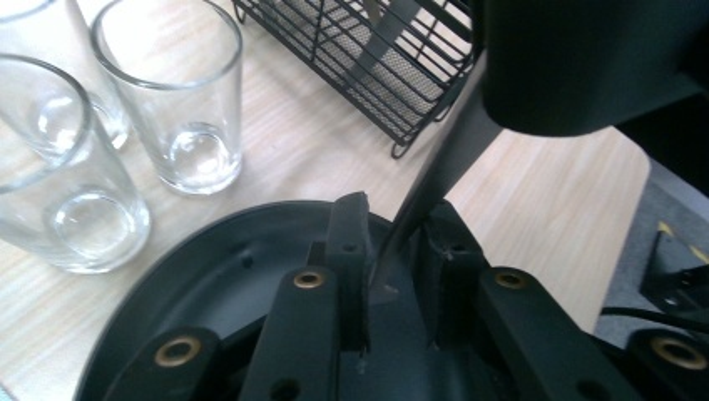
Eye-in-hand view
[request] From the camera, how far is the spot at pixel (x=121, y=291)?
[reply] ~21.1 cm.
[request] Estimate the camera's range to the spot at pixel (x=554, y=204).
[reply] ~32.9 cm.
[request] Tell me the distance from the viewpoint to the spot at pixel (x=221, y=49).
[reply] ~19.6 cm.
